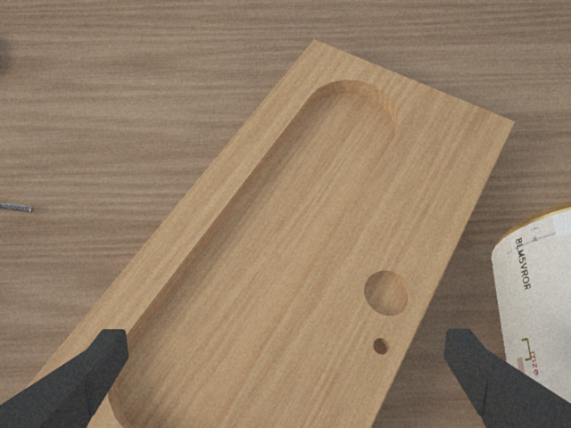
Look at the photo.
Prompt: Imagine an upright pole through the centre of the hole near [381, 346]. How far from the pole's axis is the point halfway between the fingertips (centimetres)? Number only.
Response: 3.4

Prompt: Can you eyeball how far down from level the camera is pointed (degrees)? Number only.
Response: 63

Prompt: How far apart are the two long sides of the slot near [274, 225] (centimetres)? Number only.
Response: 4.5

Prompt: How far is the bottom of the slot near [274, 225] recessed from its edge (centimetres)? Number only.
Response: 0.9

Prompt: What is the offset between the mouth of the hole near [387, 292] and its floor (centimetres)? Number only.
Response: 0.4

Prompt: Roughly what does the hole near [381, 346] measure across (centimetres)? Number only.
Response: 0.6

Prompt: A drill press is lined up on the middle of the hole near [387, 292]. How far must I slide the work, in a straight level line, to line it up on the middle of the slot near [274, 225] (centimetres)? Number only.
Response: 5.1

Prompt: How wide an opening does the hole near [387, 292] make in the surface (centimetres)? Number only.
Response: 1.7

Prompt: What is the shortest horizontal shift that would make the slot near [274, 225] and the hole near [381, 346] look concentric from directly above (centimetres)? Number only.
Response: 6.1

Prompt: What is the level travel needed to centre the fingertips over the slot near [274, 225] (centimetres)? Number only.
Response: 5.7

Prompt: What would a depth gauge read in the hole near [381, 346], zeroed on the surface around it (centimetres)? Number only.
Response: 0.5

